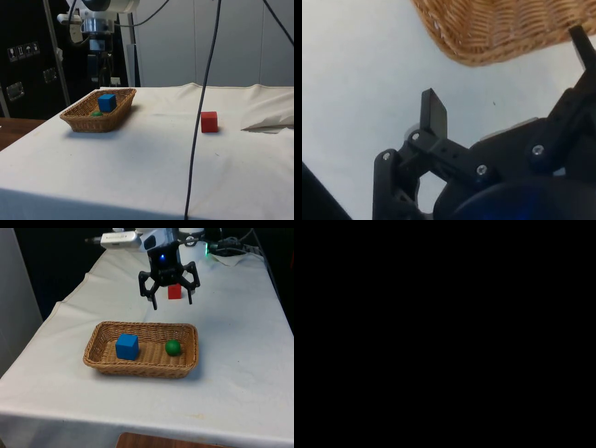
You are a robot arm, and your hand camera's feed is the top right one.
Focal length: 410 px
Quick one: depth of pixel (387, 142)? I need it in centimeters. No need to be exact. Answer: The camera is 52 centimeters from pixel (387, 142).
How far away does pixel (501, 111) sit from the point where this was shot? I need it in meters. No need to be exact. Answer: It's 0.46 meters away.
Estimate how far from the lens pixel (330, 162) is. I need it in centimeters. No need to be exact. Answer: The depth is 57 centimeters.
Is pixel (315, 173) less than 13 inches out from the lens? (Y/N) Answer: N
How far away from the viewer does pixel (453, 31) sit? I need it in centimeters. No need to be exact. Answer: Somewhere near 33 centimeters.
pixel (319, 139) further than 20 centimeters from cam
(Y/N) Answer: Y
